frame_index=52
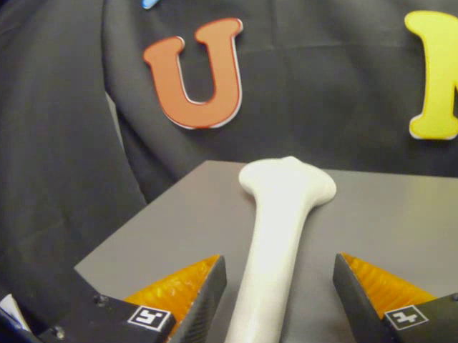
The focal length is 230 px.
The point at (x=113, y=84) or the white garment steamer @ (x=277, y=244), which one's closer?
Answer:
white garment steamer @ (x=277, y=244)
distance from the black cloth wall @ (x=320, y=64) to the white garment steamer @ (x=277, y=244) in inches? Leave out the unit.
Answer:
16.2
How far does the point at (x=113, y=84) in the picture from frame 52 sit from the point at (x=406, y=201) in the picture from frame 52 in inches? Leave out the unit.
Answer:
29.0
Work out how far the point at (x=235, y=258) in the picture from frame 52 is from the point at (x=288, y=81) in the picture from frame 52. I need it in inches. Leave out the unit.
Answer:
16.1
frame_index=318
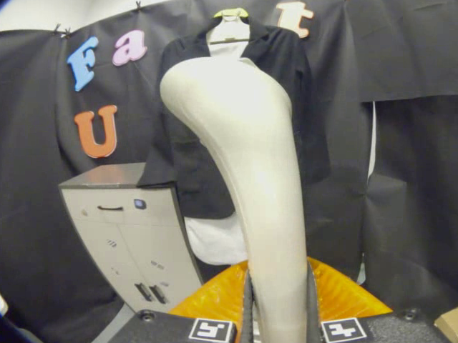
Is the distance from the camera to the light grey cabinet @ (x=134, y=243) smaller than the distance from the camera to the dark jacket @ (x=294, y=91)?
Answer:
No
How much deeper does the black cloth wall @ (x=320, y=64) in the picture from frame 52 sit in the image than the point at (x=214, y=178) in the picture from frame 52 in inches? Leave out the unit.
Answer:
3.0
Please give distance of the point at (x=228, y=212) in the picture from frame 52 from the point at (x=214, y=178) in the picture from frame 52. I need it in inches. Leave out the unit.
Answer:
3.4
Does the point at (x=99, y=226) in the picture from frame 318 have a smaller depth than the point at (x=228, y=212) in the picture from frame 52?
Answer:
No
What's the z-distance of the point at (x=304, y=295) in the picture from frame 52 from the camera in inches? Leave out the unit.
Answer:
5.1
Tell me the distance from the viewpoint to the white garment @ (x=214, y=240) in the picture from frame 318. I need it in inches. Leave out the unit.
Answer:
24.7
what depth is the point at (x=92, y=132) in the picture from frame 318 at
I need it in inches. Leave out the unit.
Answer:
44.8
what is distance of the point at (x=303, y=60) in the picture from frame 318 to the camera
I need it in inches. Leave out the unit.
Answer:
22.4
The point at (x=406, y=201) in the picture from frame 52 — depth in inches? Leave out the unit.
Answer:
7.2
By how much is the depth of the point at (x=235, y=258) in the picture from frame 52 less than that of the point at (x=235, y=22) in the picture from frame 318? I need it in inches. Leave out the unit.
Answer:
15.6
